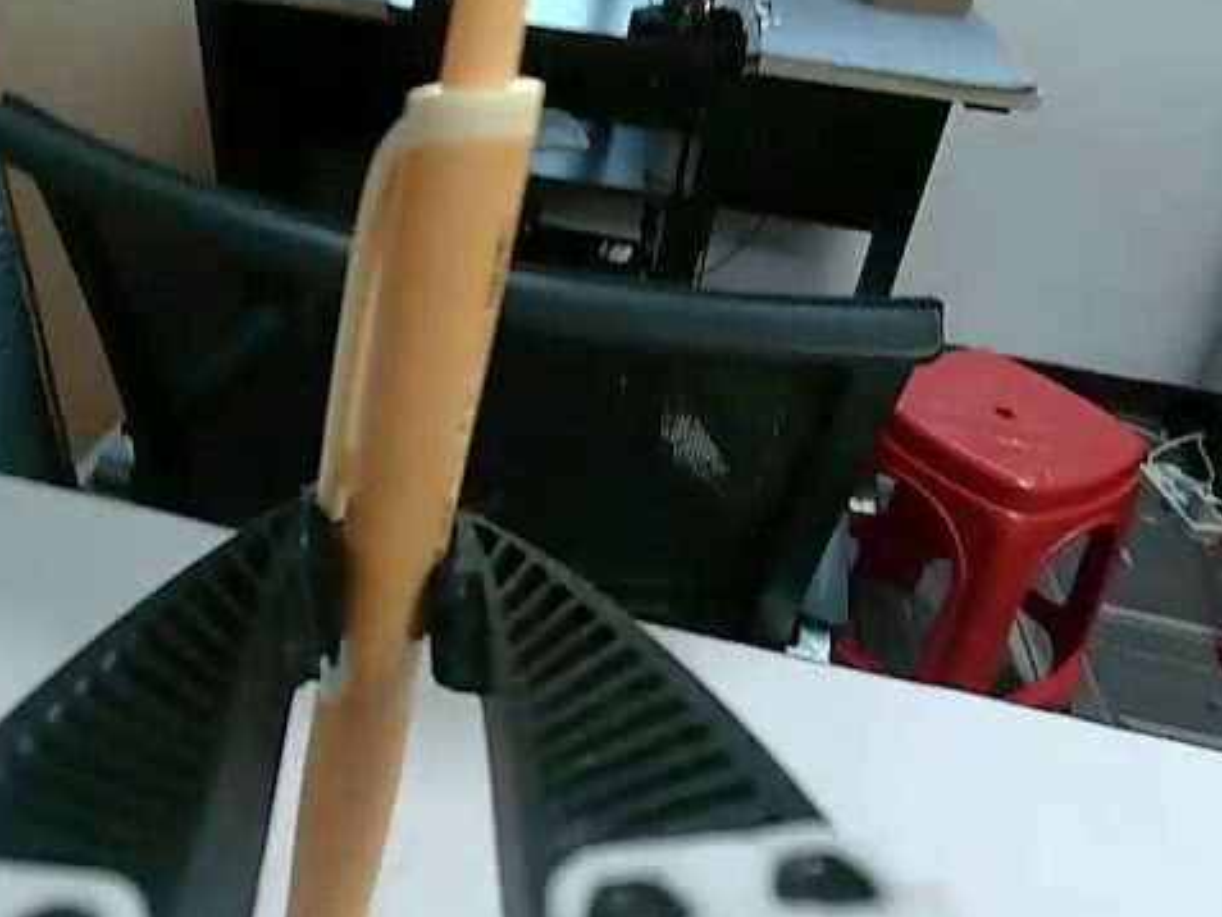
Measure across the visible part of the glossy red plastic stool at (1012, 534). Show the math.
Actual span ≈ 29.5 cm
Edge pixels: (891, 496), (1114, 566)
Span in the image = √((1114 - 891)² + (566 - 496)²) = 234 px
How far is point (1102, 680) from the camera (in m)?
1.60
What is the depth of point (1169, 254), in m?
2.03
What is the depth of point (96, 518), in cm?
60.7
